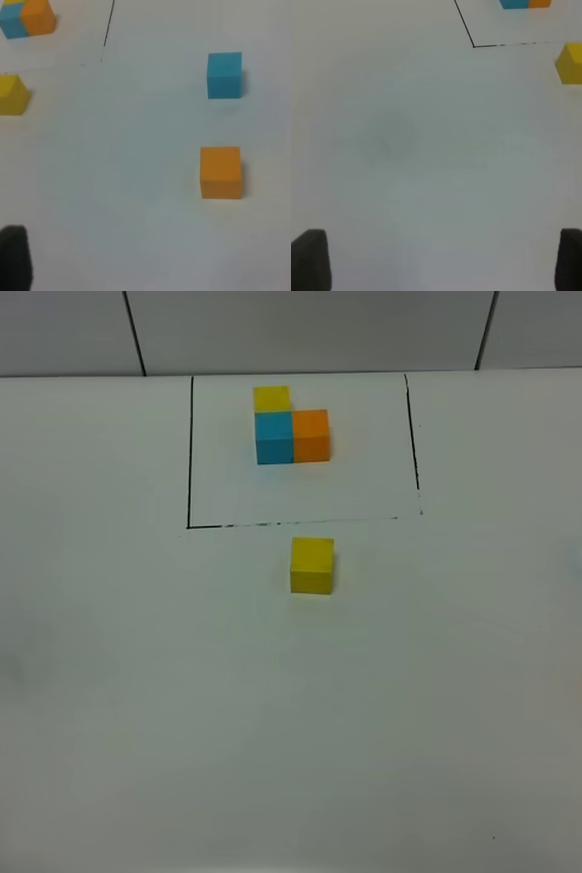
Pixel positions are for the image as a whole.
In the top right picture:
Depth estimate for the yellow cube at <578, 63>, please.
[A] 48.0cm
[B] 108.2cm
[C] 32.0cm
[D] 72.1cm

A

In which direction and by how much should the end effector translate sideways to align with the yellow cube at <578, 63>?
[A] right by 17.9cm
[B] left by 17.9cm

A

